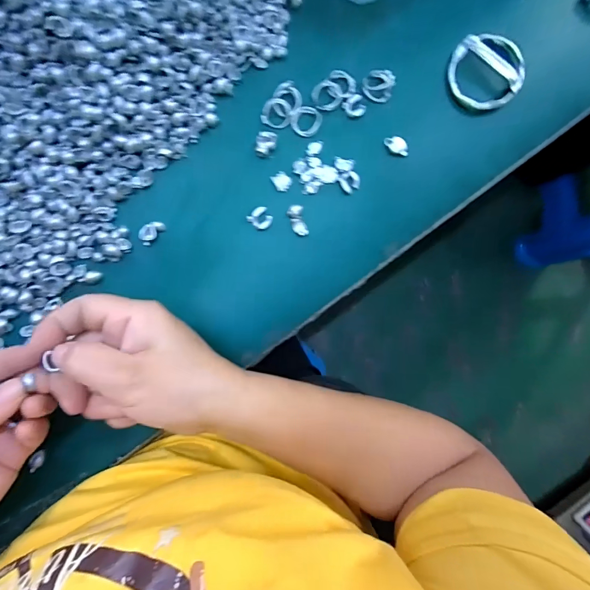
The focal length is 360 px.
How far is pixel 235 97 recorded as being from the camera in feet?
0.900

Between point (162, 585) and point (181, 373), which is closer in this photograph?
point (162, 585)

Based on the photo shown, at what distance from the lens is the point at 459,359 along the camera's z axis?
1018mm

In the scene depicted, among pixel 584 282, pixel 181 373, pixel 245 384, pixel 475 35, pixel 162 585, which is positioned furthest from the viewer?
pixel 584 282

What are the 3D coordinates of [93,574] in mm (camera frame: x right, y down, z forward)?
(-92, 127, 161)

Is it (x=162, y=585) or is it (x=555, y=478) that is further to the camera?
(x=555, y=478)

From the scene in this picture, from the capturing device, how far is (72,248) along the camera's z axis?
0.842ft

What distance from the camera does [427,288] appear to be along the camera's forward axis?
103.2 cm

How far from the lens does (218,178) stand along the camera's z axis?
27.5 centimetres

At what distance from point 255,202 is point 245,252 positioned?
4.0cm

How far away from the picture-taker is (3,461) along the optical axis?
214 mm

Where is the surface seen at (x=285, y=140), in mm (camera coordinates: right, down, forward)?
(-8, -122, 279)

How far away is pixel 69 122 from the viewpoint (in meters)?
0.251

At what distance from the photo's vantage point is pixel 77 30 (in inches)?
9.09

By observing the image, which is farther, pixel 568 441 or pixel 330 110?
pixel 568 441

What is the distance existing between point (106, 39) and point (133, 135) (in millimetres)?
60

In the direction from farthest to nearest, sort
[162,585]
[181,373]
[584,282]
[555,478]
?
1. [584,282]
2. [555,478]
3. [181,373]
4. [162,585]

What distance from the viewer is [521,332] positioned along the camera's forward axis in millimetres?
1068

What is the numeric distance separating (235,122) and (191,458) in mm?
255

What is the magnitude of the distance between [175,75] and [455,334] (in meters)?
0.981

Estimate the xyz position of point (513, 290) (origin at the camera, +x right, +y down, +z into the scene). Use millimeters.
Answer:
(669, -13, 1089)

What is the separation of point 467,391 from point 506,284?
35.6 centimetres

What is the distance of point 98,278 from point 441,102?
1.002 feet
